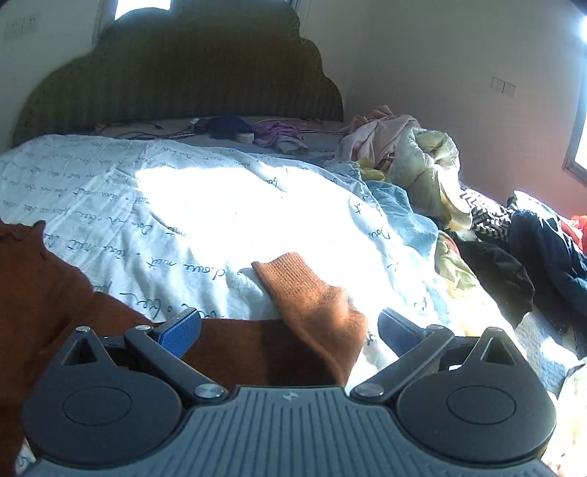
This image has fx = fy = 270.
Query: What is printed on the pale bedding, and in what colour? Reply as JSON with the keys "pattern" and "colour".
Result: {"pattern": "script-like lettering", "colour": "blue"}
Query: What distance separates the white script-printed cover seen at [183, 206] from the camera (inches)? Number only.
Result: 15.6
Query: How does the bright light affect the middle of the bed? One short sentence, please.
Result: Strong sunlight overexposes part of the bedding, washing out its print.
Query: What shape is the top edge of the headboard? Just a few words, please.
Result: Curved, with stepped scallops
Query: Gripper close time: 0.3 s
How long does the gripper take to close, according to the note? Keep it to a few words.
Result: 0.3 s
